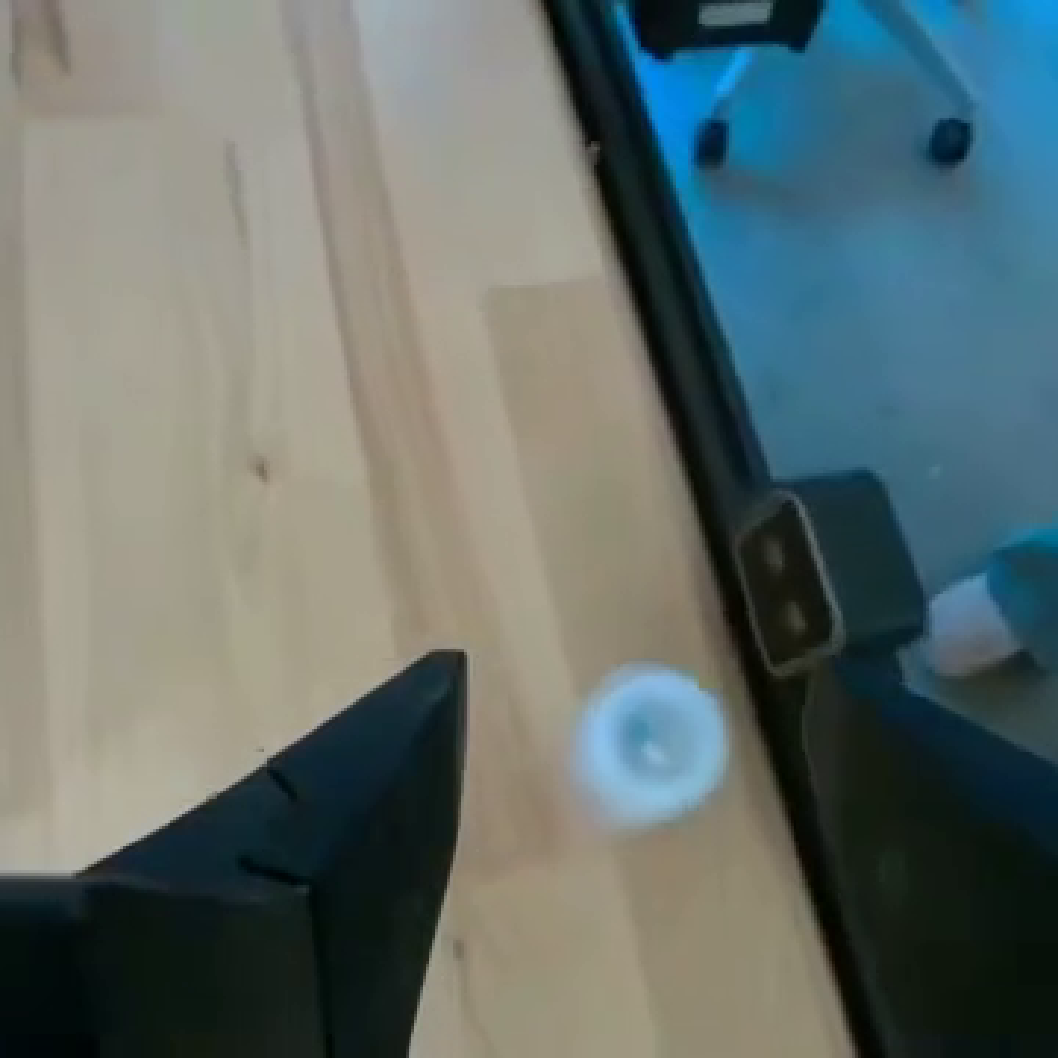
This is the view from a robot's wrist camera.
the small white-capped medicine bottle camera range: 8.3in
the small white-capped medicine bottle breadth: 1.4in
